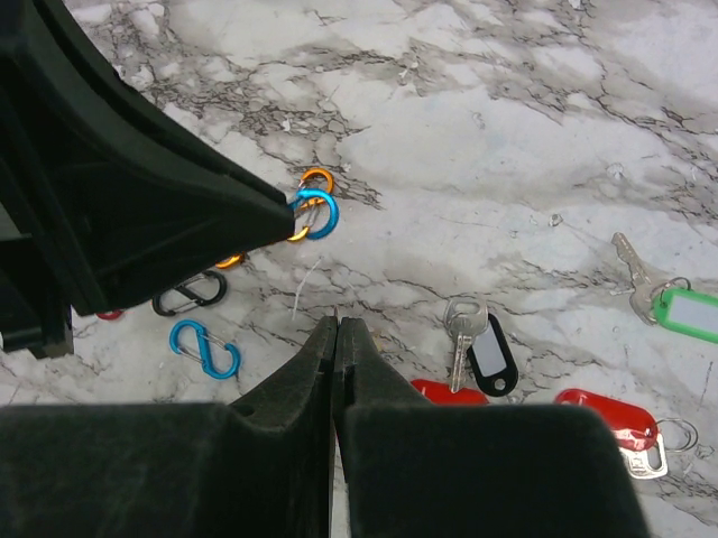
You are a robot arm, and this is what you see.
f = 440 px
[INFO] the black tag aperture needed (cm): 2.2
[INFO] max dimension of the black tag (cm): 3.4
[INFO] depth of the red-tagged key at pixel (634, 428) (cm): 22.0
